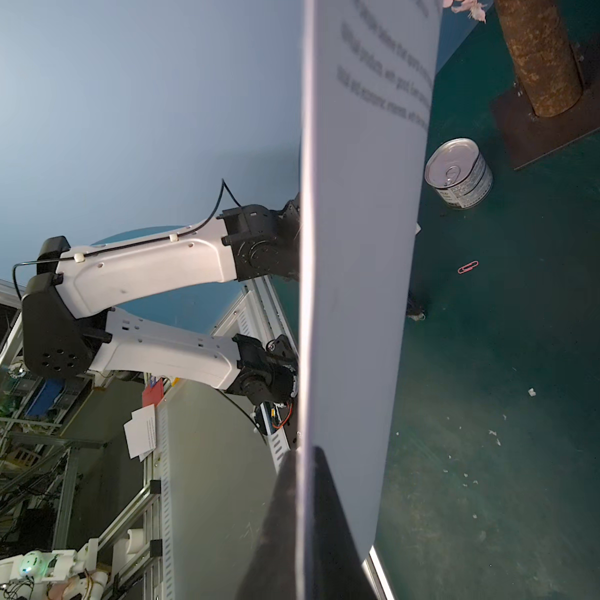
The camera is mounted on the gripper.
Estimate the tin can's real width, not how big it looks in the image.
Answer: 9.6 cm
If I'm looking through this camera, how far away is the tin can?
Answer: 48.1 cm
